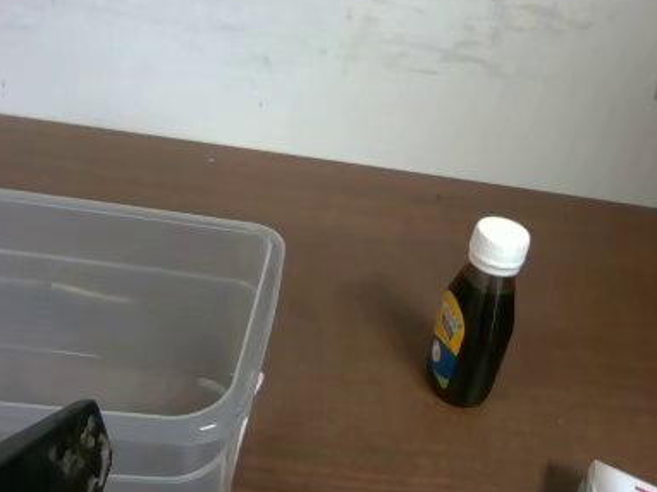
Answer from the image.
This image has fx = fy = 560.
Query: If you crop this photo a little at a time from the top edge, which of the dark bottle @ (475,317) or the white cap @ (503,238) gets cut off first? Return JSON.
Result: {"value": "the white cap"}
Query: Between saying the container @ (24,303) is on the photo's right and saying it is on the photo's left, which is accurate, the first or the second? Return JSON.
Result: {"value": "the second"}
